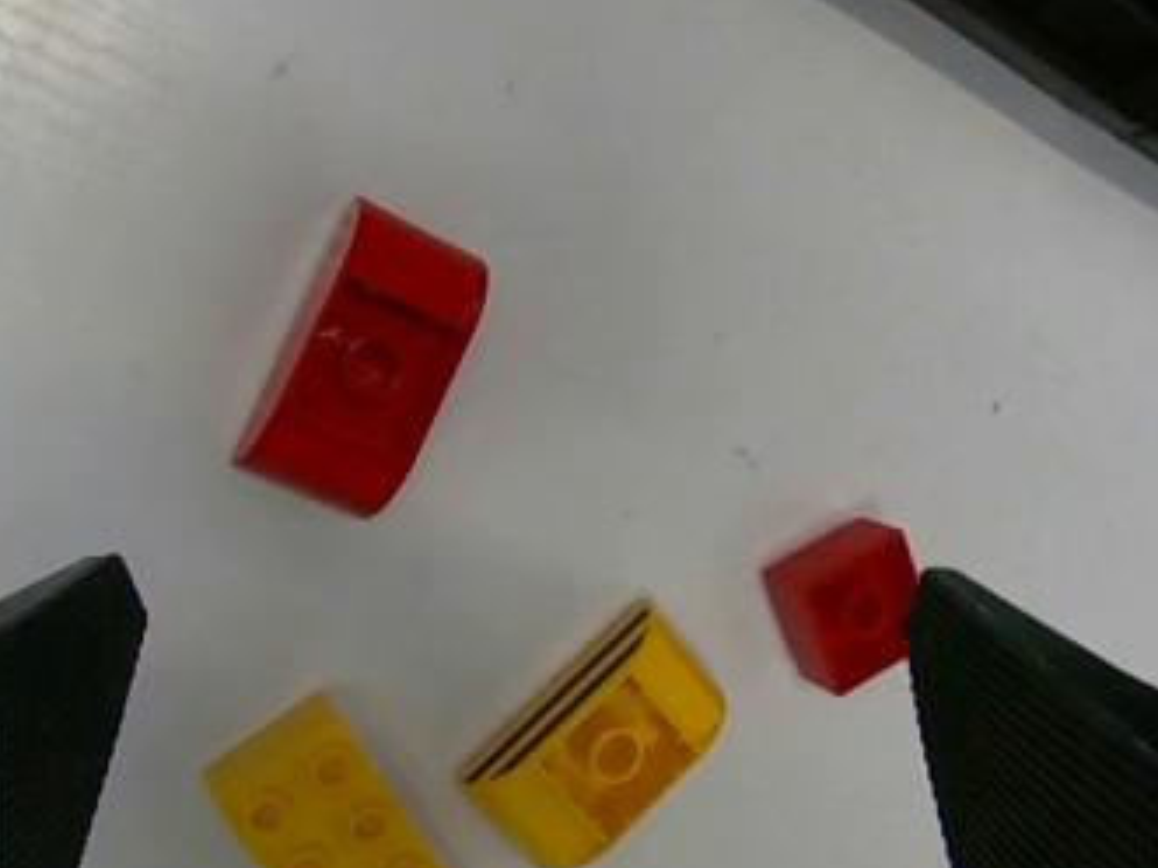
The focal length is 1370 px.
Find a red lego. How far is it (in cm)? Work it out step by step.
Position in the image: (376, 348)
Opposite edges: (310, 490), (428, 236)
Size in pixels = sqrt((428 - 310)^2 + (490 - 236)^2) = 280 px
Physical size: about 5.8 cm
Distance from the camera = focal length * physical size / size in pixels = 1370 * 5.8 / 280 = 28.4 cm
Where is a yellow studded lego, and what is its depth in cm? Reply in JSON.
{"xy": [306, 799], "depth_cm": 29.1}
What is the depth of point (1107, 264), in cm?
37.4
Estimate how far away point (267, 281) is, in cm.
29.1
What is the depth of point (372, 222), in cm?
28.1
